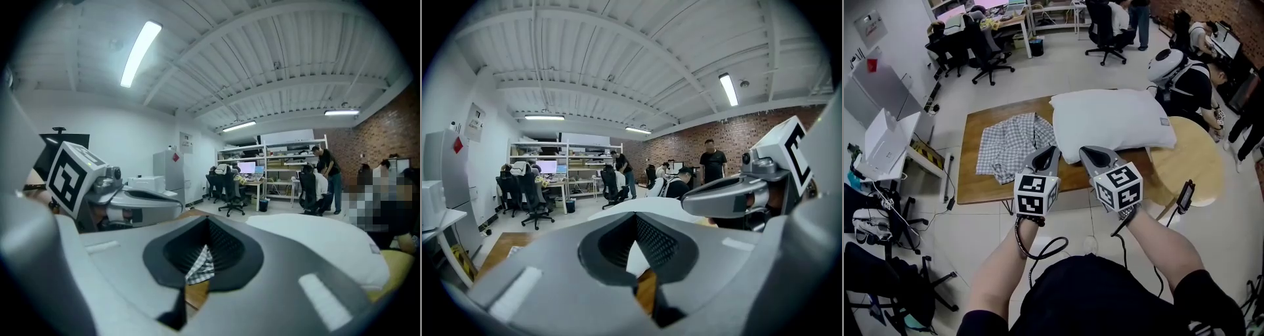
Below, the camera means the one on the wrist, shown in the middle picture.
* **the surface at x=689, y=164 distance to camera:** 368 centimetres
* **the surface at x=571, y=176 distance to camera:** 292 centimetres
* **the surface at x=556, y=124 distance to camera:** 239 centimetres
